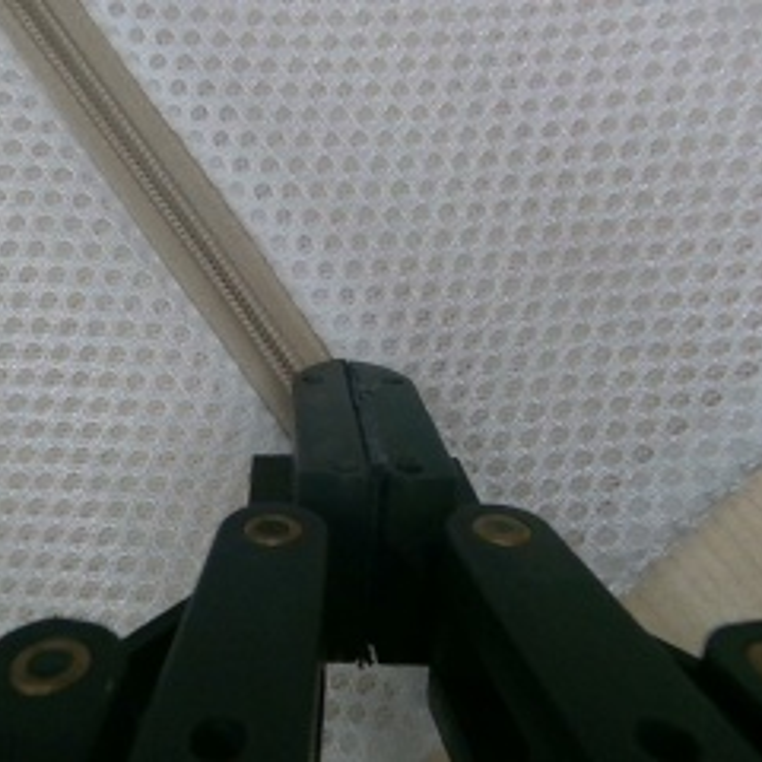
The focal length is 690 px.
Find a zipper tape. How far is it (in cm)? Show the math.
Pixel: (157, 192)
Edges: (135, 217), (203, 169)
Apparent size = √((203 − 135)² + (217 − 169)²) = 83 px
True size ≈ 1.4 cm
Depth = focal length × true size ÷ apparent size = 690 × 1.4 ÷ 83 = 11.6 cm
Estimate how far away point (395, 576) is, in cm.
7.4
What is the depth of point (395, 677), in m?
0.091
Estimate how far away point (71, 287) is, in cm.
11.9
